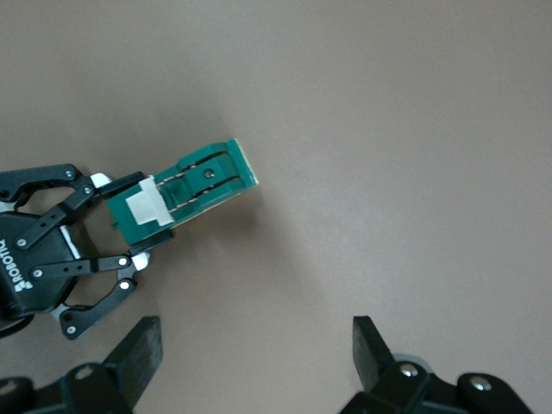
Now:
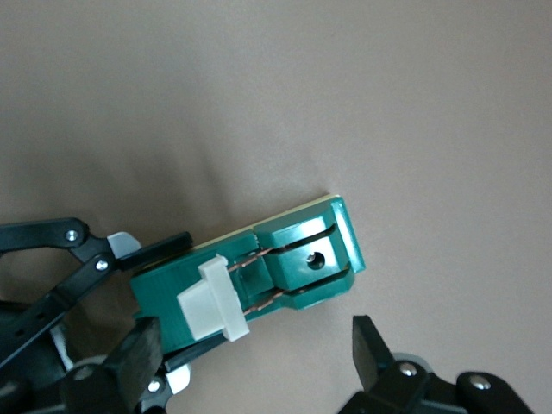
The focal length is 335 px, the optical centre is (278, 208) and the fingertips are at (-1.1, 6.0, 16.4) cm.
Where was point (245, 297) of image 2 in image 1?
[171, 202]
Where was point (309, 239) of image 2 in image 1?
[202, 160]
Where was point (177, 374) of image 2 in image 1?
[138, 258]
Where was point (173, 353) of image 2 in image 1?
[135, 243]
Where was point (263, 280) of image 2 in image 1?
[184, 193]
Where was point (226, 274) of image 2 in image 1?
[153, 185]
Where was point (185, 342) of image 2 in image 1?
[142, 236]
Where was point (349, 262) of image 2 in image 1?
[239, 176]
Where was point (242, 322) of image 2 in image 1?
[167, 214]
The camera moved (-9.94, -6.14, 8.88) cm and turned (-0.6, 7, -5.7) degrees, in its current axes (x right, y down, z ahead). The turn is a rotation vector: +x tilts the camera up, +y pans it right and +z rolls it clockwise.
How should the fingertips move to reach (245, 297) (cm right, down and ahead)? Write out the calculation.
Match in image 1: (171, 202)
Lens distortion: small
Without the rotation = (171, 202) rotated by (0.6, -7, 5.7) degrees = (125, 185)
Disparity in x = 125 − 245 = -120 px
Pixels from centre = 125 − 278 = -153 px
Depth = (focal length × move right − pixels from centre × move ahead) / disparity = (335 × (-9.94) − (-153) × 8.88) / (-120) = (-3329.9 − (-1358.64)) / (-120) = -1971.26 / (-120) = 16.4 cm
Right of the camera = (x − centre x) × depth / focal length = (245 − 278) × 16.4 / 335 = -1.6 cm
Down from the camera = (y − centre y) × depth / focal length = (297 − 208) × 16.4 / 335 = 4.4 cm
Offset = (right, down, depth) − fingertips = (-1.6, 4.4, 16.4) − (-1.1, 6.0, 16.4) = (-0.5, -1.6, 0.0) cm
Between the fingers? maybe
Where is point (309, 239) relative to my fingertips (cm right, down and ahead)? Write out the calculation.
Match in image 1: (202, 160)
Lens distortion: small
Without the rotation = (202, 160) rotated by (0.6, -7, 5.7) degrees = (163, 145)
Disparity in x = 163 − 309 = -146 px
Pixels from centre = 163 − 278 = -115 px
Depth = (focal length × move right − pixels from centre × move ahead) / disparity = (335 × (-9.94) − (-115) × 8.88) / (-146) = (-3329.9 − (-1021.2)) / (-146) = -2308.7 / (-146) = 15.8 cm
Right of the camera = (x − centre x) × depth / focal length = (309 − 278) × 15.8 / 335 = 1.5 cm
Down from the camera = (y − centre y) × depth / focal length = (239 − 208) × 15.8 / 335 = 1.5 cm
Offset = (right, down, depth) − fingertips = (1.5, 1.5, 15.8) − (-1.1, 6.0, 16.4) = (2.6, -4.5, -0.6) cm
Between the fingers? no
